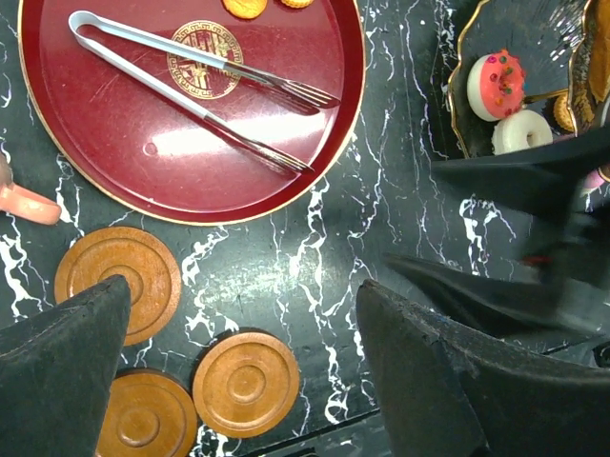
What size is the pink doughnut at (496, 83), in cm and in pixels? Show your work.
Actual span ≈ 6.7 cm
Edges: (487, 55), (505, 117)
Span in the image = √((505 − 487)² + (117 − 55)²) = 65 px
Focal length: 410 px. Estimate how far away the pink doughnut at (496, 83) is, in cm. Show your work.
Depth = focal length × actual span / span in the image = 410 × 6.7 / 65 = 42.3 cm
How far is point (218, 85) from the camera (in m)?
0.381
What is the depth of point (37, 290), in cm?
36.1
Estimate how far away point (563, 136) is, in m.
0.472
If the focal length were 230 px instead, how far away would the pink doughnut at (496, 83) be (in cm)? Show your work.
Depth = focal length × actual span / span in the image = 230 × 6.7 / 65 = 23.7 cm
